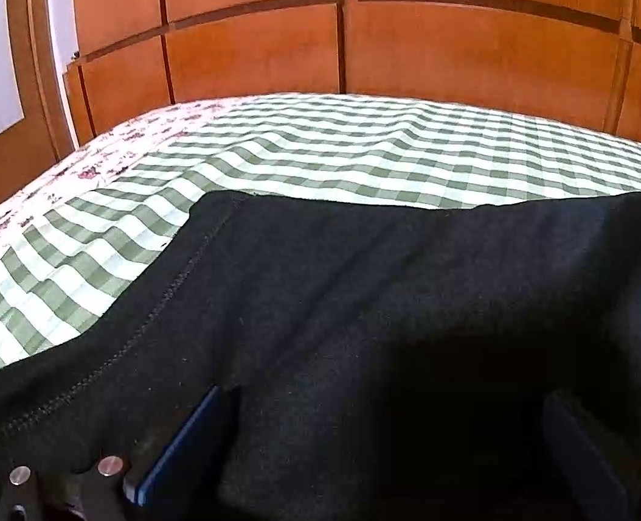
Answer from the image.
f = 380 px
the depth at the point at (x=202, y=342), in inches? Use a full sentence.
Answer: From where the picture was taken, the point at (x=202, y=342) is about 5.4 inches away.
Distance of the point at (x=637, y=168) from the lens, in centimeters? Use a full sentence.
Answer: The distance from the camera to the point at (x=637, y=168) is 24.6 centimeters.
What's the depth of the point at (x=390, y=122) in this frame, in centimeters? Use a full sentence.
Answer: The point at (x=390, y=122) has a depth from the camera of 35.7 centimeters.
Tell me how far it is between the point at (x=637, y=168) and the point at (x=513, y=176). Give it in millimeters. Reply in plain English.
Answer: Straight-line distance, the point at (x=637, y=168) to the point at (x=513, y=176): 153 millimeters.
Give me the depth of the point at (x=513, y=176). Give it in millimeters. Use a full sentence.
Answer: The estimated depth of the point at (x=513, y=176) from the camera is 244 millimeters.
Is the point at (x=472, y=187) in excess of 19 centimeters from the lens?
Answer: Yes.
